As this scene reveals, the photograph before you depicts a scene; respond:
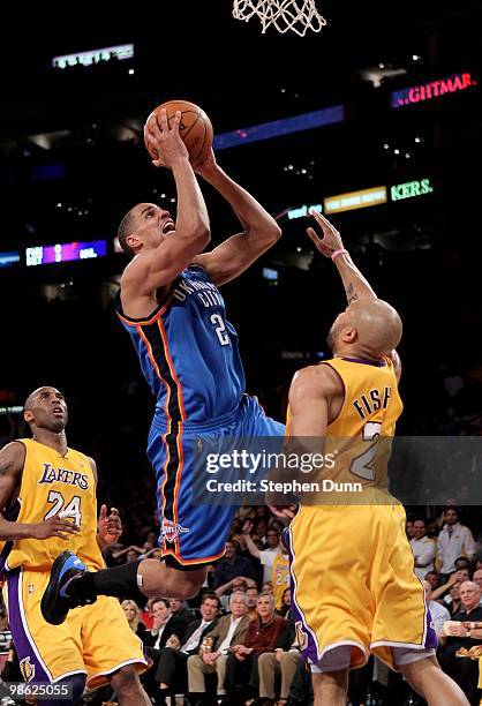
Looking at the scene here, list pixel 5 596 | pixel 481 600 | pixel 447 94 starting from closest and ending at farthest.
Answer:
pixel 5 596 → pixel 481 600 → pixel 447 94

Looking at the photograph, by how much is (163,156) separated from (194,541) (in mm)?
1778

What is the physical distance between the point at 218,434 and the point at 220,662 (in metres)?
5.11

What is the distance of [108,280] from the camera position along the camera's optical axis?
1064 inches

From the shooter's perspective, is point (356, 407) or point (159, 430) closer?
point (356, 407)

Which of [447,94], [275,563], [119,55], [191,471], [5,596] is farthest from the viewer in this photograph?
[119,55]

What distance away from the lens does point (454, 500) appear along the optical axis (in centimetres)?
1248

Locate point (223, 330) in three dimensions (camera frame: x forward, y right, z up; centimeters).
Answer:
(474, -9, 11)

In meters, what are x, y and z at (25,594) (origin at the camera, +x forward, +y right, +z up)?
(5.49, -1.19, -1.34)

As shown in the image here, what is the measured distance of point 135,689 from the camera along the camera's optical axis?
530 cm

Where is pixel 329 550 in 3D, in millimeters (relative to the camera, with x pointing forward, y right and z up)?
(3768, 335, -751)

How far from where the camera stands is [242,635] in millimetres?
9242

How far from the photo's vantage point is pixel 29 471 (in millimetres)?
5734

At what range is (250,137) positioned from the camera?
25.3 metres

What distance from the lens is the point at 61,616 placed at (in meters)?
4.80

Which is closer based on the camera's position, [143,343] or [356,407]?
[356,407]

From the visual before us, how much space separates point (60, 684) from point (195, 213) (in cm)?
255

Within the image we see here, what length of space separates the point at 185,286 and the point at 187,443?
75 centimetres

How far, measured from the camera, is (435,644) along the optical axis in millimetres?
3826

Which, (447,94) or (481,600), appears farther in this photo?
(447,94)

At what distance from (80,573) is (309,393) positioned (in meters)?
1.69

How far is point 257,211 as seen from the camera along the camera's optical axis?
17.0ft

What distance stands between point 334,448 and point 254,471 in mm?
824
